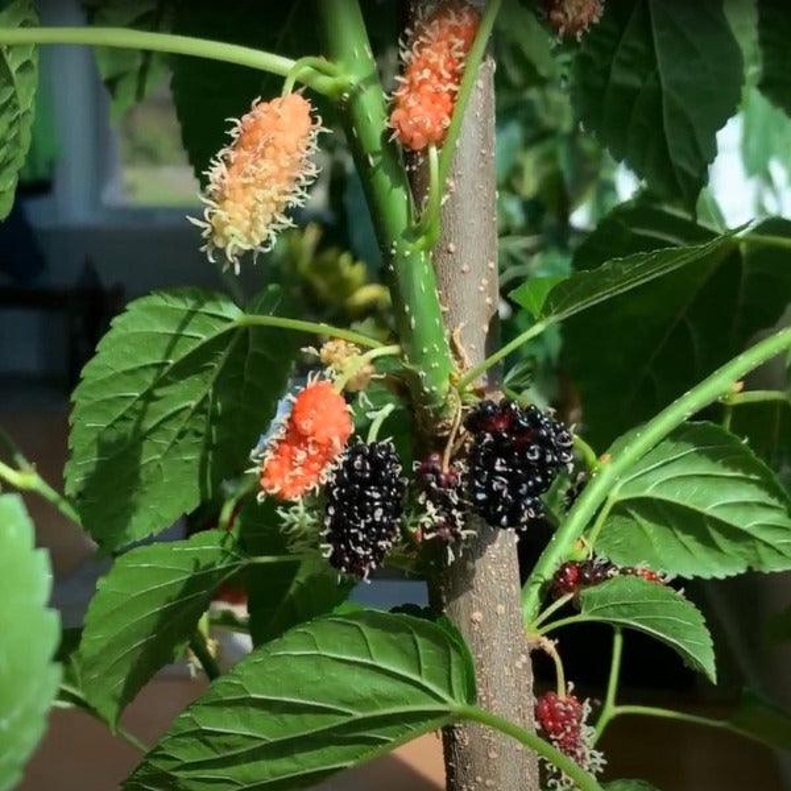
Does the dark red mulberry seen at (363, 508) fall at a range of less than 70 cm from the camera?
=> Yes.
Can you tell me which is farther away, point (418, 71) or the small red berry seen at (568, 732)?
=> The small red berry seen at (568, 732).
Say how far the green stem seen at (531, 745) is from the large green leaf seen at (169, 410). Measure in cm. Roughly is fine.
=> 9 cm.
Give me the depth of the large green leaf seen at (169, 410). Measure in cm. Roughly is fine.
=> 33 cm.
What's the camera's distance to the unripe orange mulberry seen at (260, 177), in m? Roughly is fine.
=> 0.26 m.
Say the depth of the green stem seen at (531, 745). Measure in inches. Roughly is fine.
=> 12 in.
